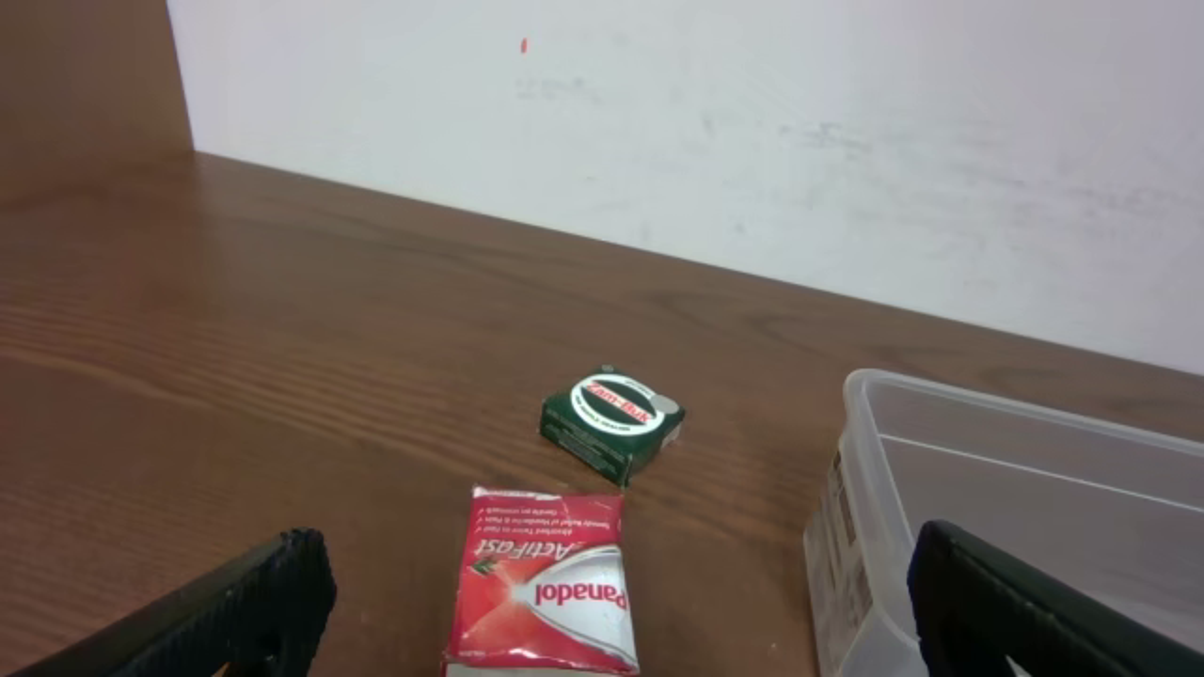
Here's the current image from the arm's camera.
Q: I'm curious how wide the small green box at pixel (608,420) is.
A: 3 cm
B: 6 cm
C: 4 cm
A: B: 6 cm
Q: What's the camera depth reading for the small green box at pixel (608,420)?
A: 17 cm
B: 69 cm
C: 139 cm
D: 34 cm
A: D: 34 cm
